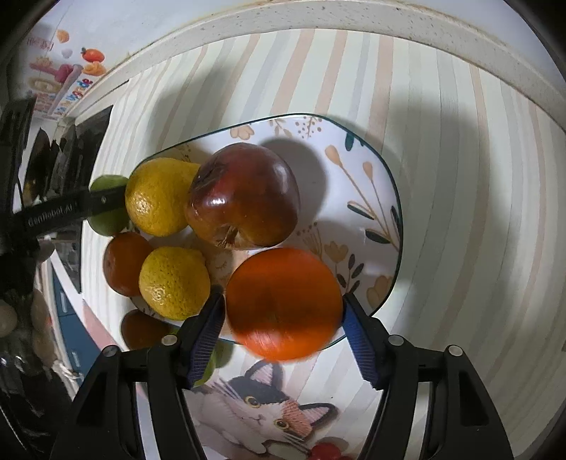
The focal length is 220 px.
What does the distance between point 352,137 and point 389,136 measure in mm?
44

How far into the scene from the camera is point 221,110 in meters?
0.183

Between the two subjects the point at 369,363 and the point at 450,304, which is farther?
the point at 450,304

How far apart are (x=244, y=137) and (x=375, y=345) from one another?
0.153 meters

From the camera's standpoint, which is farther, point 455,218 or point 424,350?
point 455,218

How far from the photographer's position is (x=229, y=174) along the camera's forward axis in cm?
9.8

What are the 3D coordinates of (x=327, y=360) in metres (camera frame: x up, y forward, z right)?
(-0.094, 0.152, 0.036)

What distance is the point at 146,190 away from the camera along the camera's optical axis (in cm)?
12.4

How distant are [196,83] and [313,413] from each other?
371 mm

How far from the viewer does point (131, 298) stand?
189 mm

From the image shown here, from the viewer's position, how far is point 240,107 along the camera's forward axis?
0.176m

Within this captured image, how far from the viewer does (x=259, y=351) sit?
98mm

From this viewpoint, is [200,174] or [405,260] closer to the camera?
[200,174]

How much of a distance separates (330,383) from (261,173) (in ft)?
0.544

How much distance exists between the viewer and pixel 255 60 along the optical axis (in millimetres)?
170

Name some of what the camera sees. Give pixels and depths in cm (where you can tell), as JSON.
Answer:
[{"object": "cat-pattern mat", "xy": [268, 406], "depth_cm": 16.9}, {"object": "dark red fruit", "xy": [244, 195], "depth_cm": 10.1}, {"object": "big orange", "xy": [283, 304], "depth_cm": 9.2}, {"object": "small orange", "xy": [123, 262], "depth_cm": 15.7}, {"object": "brown fruit", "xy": [141, 329], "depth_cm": 17.5}, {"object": "green fruit", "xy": [208, 373]}]

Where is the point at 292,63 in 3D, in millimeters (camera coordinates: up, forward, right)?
(168, 158, 10)

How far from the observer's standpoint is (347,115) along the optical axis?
0.474 feet
